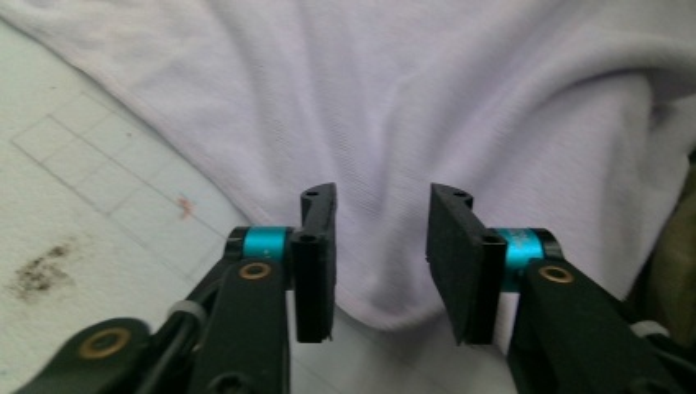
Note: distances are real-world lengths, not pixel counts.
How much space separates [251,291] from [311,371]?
0.07 meters

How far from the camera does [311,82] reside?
19.3cm

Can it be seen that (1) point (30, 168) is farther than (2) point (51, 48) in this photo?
No

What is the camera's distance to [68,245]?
0.14 m

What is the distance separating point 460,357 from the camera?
0.12 metres

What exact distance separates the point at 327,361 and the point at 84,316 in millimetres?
89

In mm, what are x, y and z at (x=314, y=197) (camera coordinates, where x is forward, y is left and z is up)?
(97, 9, 0)

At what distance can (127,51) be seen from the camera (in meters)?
0.20

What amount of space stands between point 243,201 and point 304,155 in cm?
3.5

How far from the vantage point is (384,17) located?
0.711 ft

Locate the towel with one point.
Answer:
[411, 99]

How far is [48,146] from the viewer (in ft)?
0.55

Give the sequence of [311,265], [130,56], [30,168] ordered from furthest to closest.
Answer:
[130,56] > [30,168] > [311,265]

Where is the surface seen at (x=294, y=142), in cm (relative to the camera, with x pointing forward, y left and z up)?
(17.2, 2.6, 2.7)

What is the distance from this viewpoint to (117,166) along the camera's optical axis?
0.530 ft

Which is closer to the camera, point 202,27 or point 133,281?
point 133,281

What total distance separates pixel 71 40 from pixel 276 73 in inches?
4.94

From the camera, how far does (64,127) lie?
17.3 cm
